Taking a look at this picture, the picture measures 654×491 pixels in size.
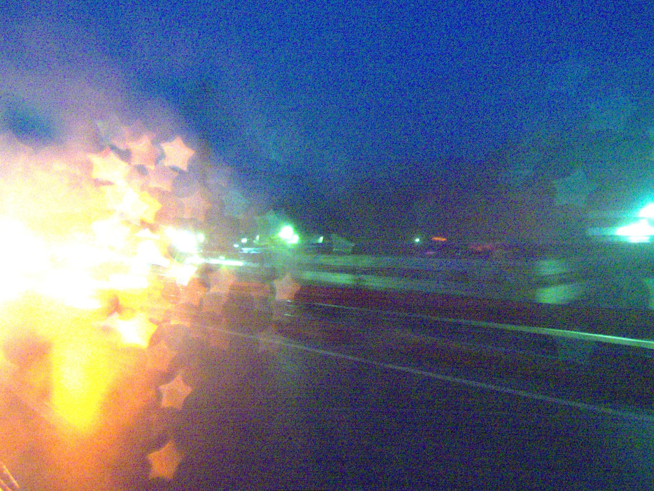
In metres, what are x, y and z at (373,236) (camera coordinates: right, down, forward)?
(3.55, -0.68, 32.04)

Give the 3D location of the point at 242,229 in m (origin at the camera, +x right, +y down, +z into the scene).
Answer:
(-8.73, -1.61, 41.25)

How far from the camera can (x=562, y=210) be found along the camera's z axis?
2085 centimetres

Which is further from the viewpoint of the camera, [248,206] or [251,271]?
[251,271]

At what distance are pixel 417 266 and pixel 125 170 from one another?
133ft

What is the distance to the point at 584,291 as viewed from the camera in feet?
129

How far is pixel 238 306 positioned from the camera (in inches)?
1011

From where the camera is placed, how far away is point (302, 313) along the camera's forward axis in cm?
2275

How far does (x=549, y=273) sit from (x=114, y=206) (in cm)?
5670

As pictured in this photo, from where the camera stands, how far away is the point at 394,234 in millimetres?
28172

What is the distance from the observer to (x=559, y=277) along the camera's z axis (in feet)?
109

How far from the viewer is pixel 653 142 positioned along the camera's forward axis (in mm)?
18440

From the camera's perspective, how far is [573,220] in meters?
20.4

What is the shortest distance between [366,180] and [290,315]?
11.0 metres

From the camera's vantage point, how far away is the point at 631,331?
4.66 m

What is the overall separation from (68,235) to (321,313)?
72.5 m

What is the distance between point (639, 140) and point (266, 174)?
1751 cm

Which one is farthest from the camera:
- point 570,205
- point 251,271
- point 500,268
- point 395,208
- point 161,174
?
point 251,271

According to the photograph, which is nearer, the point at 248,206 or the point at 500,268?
the point at 248,206

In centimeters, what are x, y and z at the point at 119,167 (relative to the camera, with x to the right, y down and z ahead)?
(-162, -59, 309)

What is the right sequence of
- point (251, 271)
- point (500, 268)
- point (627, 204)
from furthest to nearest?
1. point (251, 271)
2. point (500, 268)
3. point (627, 204)

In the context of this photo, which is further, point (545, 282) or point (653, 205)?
point (545, 282)

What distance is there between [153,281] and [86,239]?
69484 mm
